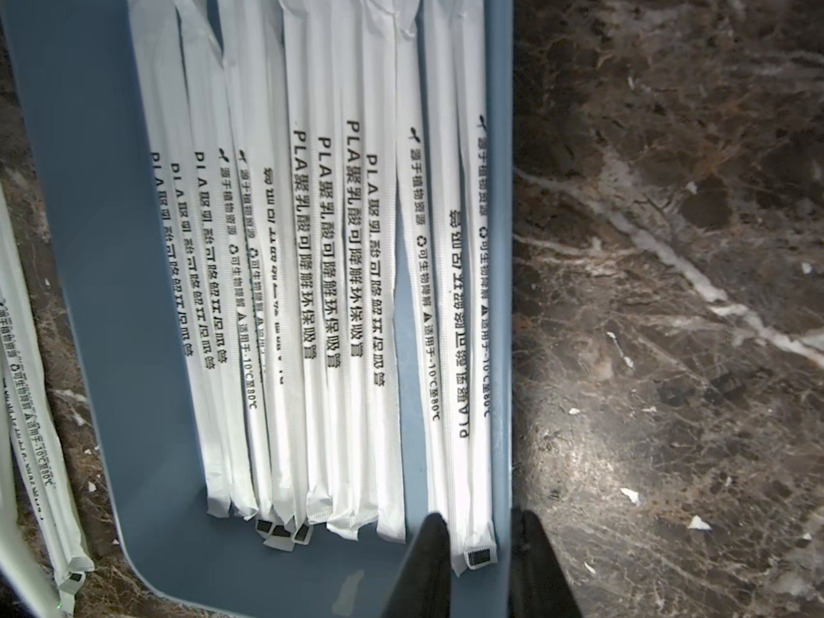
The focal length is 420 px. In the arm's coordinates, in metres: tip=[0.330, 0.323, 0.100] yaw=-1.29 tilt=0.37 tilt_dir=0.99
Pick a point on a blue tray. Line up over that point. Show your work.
Blue tray: at (317, 590)
Where the gripper would land: (527, 380)
Gap right in the picture ≈ -0.091 m
Gap up in the picture ≈ -0.096 m
Picture right, in the arm's axes = (cos(yaw), sin(yaw)) = (cos(-1.29), sin(-1.29)) = (0.277, -0.961)
Picture up, in the arm's axes = (-sin(yaw), cos(yaw)) = (0.961, 0.277)
Move = gap right * picture right + gap up * picture up = -0.091 * (0.277, -0.961) + (-0.096) * (0.961, 0.277) = (-0.117, 0.061) m
New position = tip + move = (0.330, 0.323) + (-0.117, 0.061) = (0.213, 0.384) m
Length of the move = sqrt((-0.117)^2 + 0.061^2) = 0.132 m
Lined up before the move (within 0.02 m)? 0.132 >= 0.02, so no
